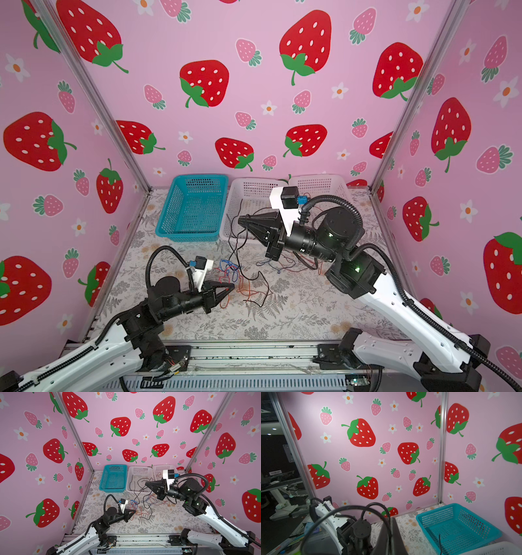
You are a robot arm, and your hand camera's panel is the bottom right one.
- depth reading for the spot at pixel column 363, row 478: 69 centimetres
- range to the spot at pixel column 296, row 453: 55 centimetres
- how much farther the spot at pixel column 360, row 503 is than the spot at pixel column 329, row 465: 12 centimetres
- the spot at pixel column 456, row 430 z distance from camera: 65 centimetres
- Distance (the spot at pixel column 296, row 453, the spot at pixel column 405, row 437): 71 centimetres
- the spot at pixel column 405, row 437 z distance from camera: 69 centimetres
- the spot at pixel column 333, row 406 distance to camera: 55 centimetres
